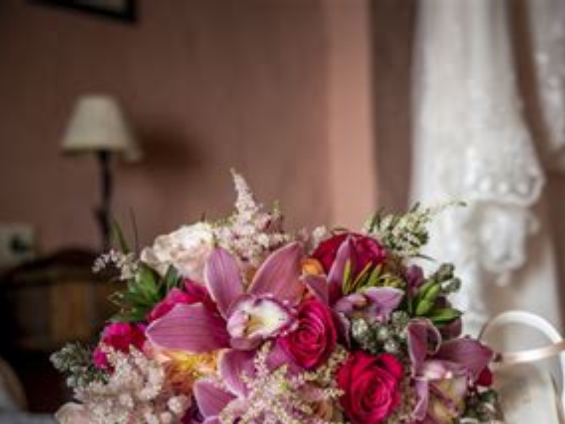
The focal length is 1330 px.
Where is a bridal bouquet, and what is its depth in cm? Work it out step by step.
Position in the image: (285, 391)
Opposite edges: (70, 383), (492, 399)
Size in pixels = √((492 - 70)² + (399 - 383)²) = 422 px
Actual size ≈ 27.5 cm
Distance = focal length · actual size / size in pixels = 1330 · 27.5 / 422 = 86.7 cm
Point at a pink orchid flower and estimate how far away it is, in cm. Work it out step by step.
Position in the image: (235, 305)
Opposite edges: (156, 345), (299, 273)
Size in pixels = √((299 - 156)² + (345 - 273)²) = 160 px
Actual size ≈ 10.3 cm
Distance = focal length · actual size / size in pixels = 1330 · 10.3 / 160 = 85.6 cm
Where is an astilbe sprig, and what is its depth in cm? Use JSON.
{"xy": [136, 403], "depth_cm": 85.1}
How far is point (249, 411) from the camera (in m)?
0.834
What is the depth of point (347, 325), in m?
0.880
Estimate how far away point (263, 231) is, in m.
0.904
